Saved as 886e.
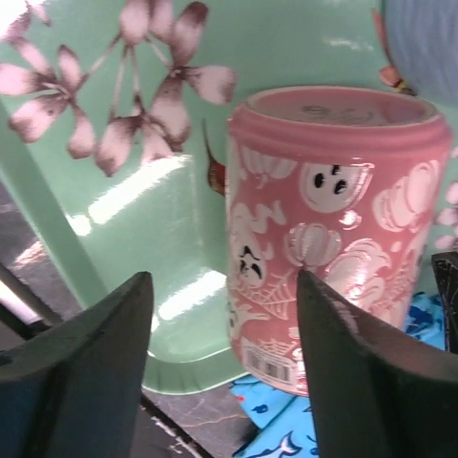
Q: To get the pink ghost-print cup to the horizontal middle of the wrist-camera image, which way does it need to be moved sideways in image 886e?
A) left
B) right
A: A
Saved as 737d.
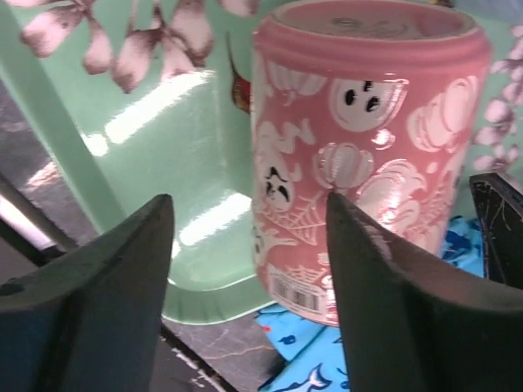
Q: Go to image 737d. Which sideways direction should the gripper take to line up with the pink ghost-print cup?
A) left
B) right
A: B
